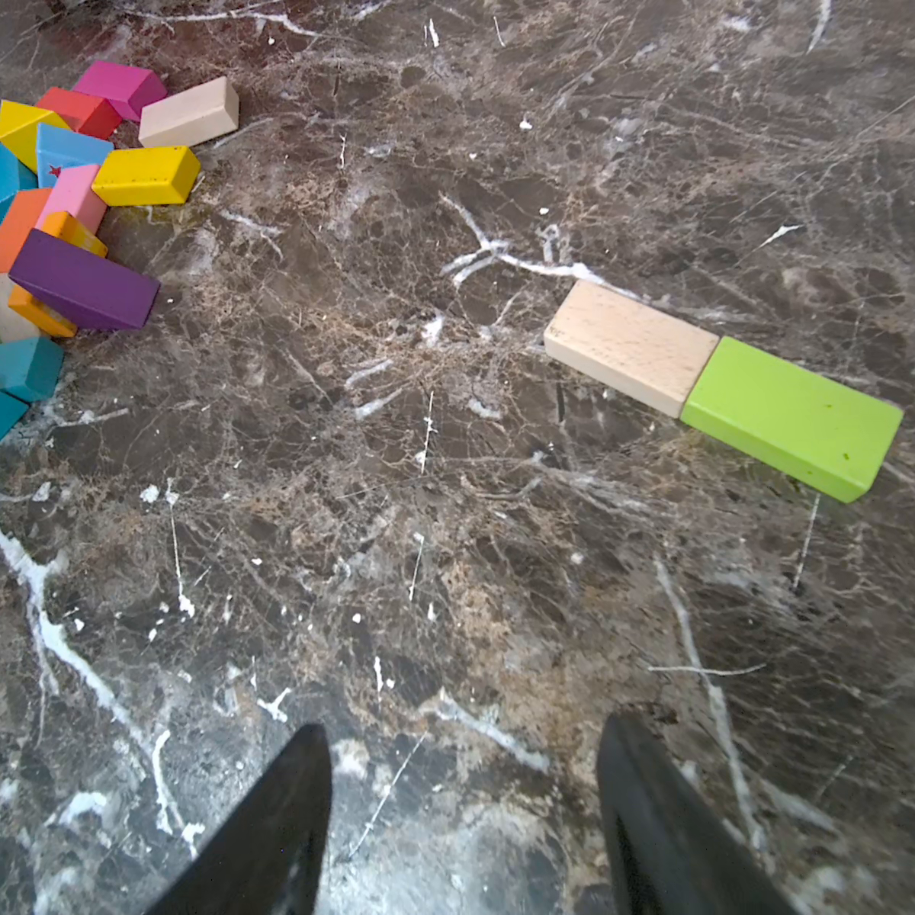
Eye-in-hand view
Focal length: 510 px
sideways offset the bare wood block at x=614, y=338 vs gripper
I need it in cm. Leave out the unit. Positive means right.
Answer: 5.5
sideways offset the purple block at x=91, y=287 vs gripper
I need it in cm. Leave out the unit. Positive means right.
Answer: -19.8
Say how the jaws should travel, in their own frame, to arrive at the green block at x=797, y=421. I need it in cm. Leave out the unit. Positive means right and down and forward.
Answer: (10.9, -2.0, 9.6)
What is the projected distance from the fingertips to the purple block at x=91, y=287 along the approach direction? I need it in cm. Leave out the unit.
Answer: 20.9
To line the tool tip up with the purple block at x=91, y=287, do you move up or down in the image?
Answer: up
